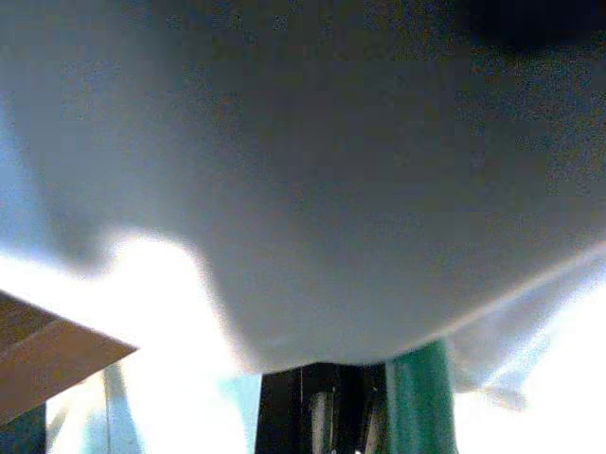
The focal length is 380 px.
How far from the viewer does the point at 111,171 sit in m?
0.116

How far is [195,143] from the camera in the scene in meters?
0.111

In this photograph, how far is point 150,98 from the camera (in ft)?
0.357

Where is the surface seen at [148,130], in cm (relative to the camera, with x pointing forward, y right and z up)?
(11.1, -4.5, 2.6)

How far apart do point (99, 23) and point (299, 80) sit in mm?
55

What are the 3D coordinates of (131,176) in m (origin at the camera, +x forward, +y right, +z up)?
(0.116, -0.052, 0.013)

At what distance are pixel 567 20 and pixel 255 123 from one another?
89 millimetres

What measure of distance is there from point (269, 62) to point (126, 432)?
1034 mm

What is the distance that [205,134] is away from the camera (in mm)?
111

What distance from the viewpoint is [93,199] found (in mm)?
120

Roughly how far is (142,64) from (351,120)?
6.0 cm

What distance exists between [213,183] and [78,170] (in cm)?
4.2

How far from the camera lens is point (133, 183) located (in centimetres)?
11.6

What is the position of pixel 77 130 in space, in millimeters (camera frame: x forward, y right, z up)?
(112, -67, 26)

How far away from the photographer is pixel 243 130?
111mm

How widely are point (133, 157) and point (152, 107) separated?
16mm

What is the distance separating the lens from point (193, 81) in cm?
10.7

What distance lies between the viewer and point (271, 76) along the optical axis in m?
0.108
